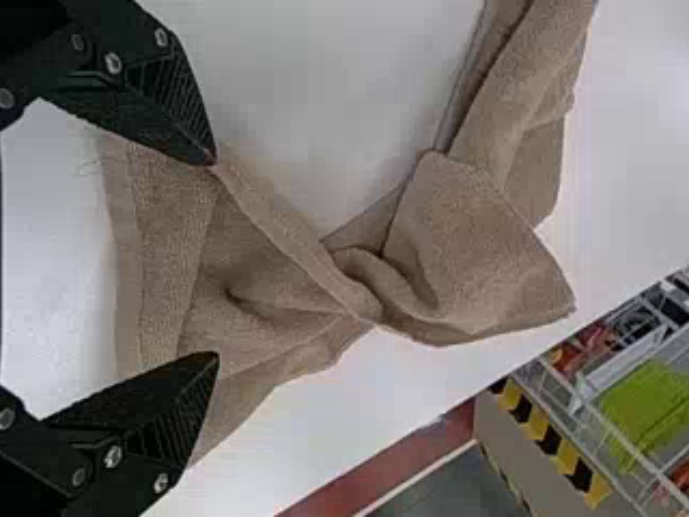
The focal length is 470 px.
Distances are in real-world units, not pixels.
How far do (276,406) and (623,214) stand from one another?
0.444m

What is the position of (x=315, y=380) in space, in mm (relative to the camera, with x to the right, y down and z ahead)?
(-25, 111, 432)

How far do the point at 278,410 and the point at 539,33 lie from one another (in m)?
0.366

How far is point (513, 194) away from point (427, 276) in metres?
0.139

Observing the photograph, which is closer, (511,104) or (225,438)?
(511,104)

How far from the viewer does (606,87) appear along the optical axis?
382mm

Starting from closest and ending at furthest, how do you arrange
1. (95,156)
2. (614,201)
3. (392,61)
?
(95,156) → (392,61) → (614,201)

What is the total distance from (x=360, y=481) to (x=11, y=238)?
9.054 feet

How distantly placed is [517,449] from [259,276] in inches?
97.88

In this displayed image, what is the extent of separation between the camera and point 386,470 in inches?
107.61

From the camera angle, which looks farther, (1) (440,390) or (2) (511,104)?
(1) (440,390)

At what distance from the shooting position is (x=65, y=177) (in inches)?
9.59

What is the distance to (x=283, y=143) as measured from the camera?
0.283m

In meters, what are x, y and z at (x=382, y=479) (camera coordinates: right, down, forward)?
(0.227, 1.308, 2.755)

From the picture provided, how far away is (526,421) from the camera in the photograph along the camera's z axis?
217.9 centimetres

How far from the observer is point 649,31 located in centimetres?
36.7

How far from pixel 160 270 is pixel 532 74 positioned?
256mm

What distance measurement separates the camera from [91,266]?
27.7 cm

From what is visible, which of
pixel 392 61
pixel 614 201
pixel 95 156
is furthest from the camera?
pixel 614 201

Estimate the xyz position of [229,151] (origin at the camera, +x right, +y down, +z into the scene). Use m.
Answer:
(-0.062, -0.059, 0.264)

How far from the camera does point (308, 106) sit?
27.6cm

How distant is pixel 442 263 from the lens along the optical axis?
0.305m
